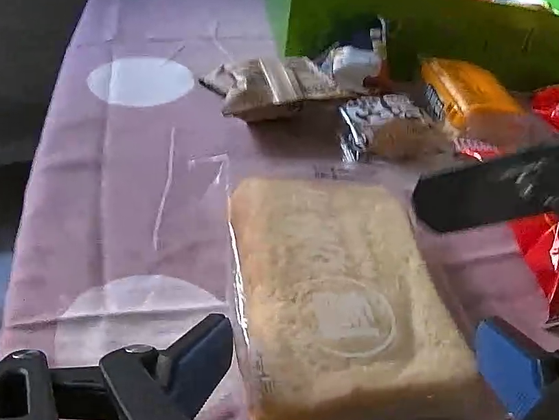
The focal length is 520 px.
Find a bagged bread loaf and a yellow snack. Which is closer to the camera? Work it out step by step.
Bagged bread loaf: at (353, 337), depth ≈ 14.8 cm
Yellow snack: at (468, 95), depth ≈ 28.2 cm
Compare the depths: 14.8 < 28.2
Closer: bagged bread loaf
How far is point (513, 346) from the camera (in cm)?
11.4
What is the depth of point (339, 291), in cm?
16.0
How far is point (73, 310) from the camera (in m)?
0.169
